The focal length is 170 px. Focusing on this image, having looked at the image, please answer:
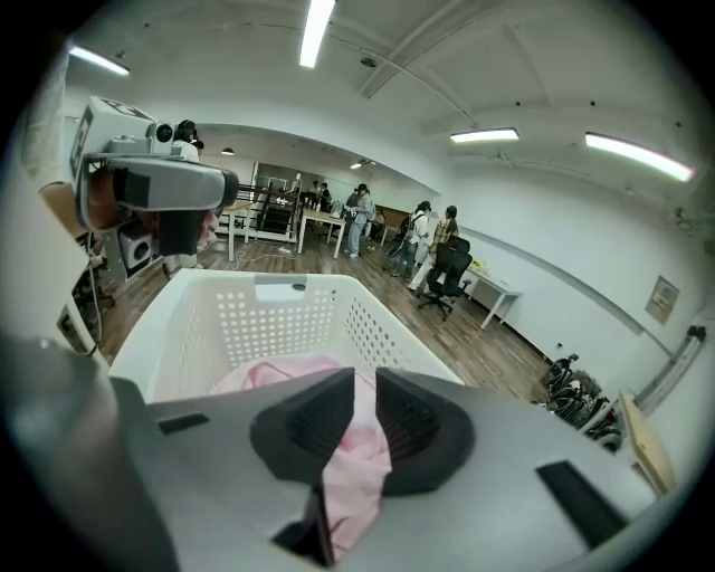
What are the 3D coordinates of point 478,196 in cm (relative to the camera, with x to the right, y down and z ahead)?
(292.5, -223.9, 343.0)

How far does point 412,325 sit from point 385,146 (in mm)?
3846

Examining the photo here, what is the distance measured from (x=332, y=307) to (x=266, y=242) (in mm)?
3619

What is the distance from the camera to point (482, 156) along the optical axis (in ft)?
9.613

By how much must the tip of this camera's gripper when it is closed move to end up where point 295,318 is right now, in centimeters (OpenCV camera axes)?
(-11.0, 0.6, 17.8)

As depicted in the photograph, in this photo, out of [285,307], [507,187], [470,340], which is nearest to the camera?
[285,307]

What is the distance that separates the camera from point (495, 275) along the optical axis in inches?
126.03

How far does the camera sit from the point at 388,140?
3.120 metres

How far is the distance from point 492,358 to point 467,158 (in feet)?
15.150

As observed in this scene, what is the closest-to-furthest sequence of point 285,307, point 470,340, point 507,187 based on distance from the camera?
point 285,307 < point 470,340 < point 507,187

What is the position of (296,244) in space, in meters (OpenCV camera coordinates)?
(-1.494, -0.953, 3.675)

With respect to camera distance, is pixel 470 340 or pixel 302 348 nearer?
pixel 302 348

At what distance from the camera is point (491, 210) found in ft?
10.506

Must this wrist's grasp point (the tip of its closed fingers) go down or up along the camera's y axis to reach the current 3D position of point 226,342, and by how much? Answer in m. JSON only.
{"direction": "down", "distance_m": 0.037}

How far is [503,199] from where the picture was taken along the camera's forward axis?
9.482 feet

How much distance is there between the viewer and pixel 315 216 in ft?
10.000

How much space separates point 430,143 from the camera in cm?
340.0

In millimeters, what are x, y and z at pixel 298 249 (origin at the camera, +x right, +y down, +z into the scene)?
(-1241, -709, 3179)

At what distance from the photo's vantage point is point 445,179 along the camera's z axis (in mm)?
4052

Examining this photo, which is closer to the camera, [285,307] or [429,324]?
[285,307]

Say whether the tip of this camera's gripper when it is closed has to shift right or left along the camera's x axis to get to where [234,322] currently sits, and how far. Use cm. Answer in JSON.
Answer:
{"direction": "left", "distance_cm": 18.8}

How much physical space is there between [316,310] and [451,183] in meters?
5.490

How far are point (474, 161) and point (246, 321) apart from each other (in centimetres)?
546.3

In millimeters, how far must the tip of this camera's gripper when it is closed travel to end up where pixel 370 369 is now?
185

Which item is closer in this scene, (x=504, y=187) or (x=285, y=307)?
(x=285, y=307)

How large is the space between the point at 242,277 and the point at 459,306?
3662 mm

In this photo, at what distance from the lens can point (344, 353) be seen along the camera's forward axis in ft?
1.092
